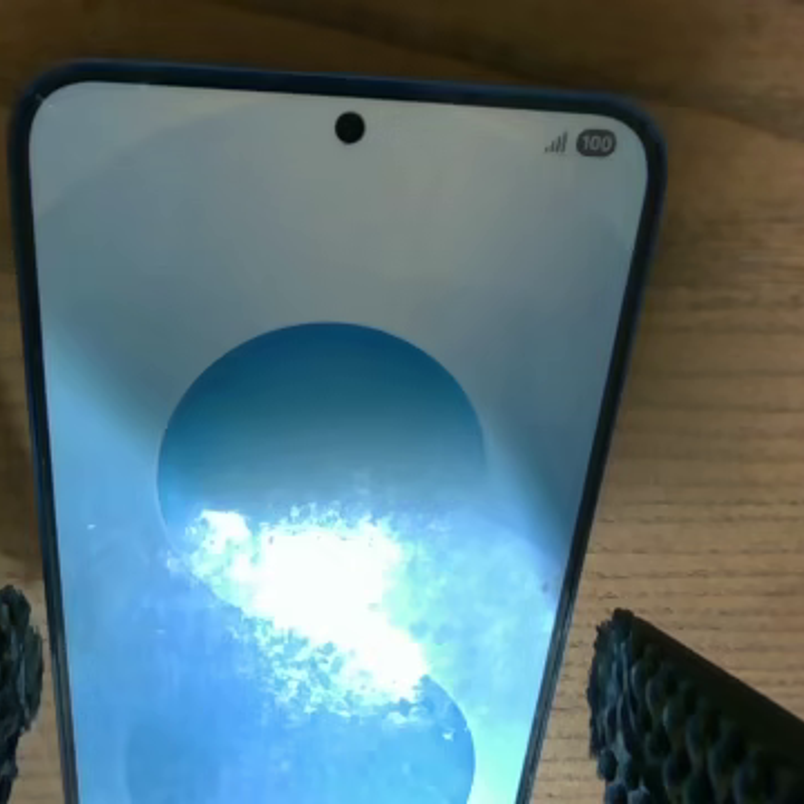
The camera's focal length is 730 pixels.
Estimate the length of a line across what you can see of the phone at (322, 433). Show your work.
Real span ≈ 7.9 cm
Edges: (32, 433), (608, 433)
Span in the image = 608 - 32 = 576 px
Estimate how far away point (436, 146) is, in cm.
8.7
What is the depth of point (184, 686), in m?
0.107
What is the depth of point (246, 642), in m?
0.105
